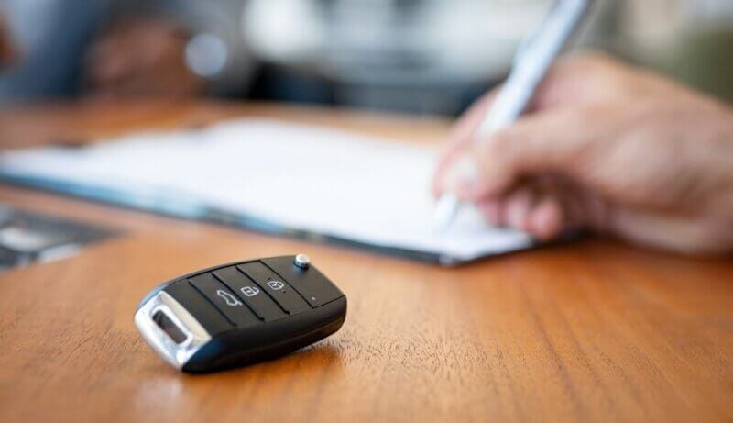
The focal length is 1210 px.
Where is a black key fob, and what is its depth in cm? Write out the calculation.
Position in the image: (241, 313)
Endpoints: (138, 329), (344, 296)
Size in pixels = √((344 − 138)² + (329 − 296)²) = 209 px
Actual size ≈ 6.6 cm
Depth = focal length × actual size / size in pixels = 1210 × 6.6 / 209 = 38.2 cm
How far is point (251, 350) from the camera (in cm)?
37.8
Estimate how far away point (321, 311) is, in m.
0.398
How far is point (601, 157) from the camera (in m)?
0.566
